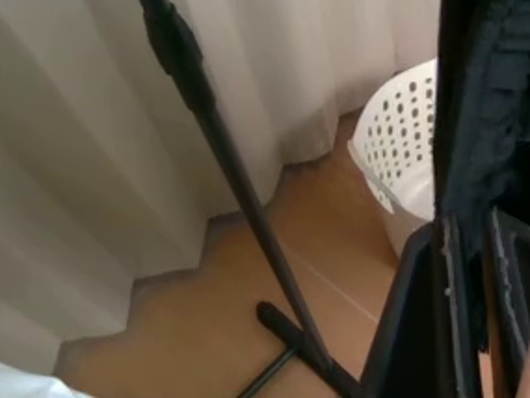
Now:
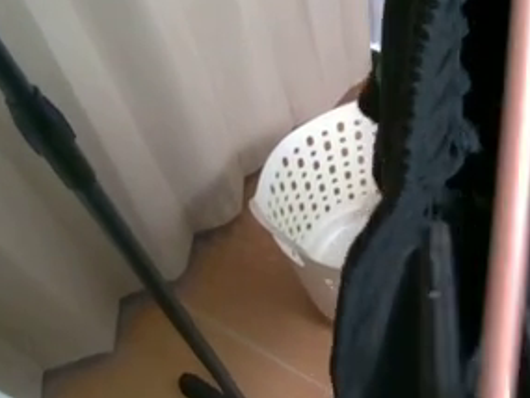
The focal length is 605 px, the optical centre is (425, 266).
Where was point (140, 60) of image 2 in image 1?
out of view
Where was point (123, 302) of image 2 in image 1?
[211, 222]
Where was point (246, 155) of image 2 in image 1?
[343, 95]
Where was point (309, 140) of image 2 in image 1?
[412, 86]
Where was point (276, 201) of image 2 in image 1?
[371, 144]
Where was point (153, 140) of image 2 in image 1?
[260, 68]
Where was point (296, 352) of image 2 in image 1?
[371, 296]
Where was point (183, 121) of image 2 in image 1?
[290, 52]
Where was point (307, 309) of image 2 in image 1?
[389, 258]
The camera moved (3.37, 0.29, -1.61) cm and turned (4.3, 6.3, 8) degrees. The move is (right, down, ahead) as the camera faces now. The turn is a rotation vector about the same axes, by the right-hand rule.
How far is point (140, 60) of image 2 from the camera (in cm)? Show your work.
Same point in image 1: out of view, so can't triangulate
Depth by eye ≈ 98.1 cm
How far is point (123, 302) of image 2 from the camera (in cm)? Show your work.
Same point in image 1: (211, 222)
Lens distortion: small
With the camera's turn undone = (211, 222) rotated by (-4.3, -6.3, -8) degrees = (132, 303)
Parallax in x = 132 - 123 = 9 px, too small to triangulate
Depth by eye ≈ 133.4 cm
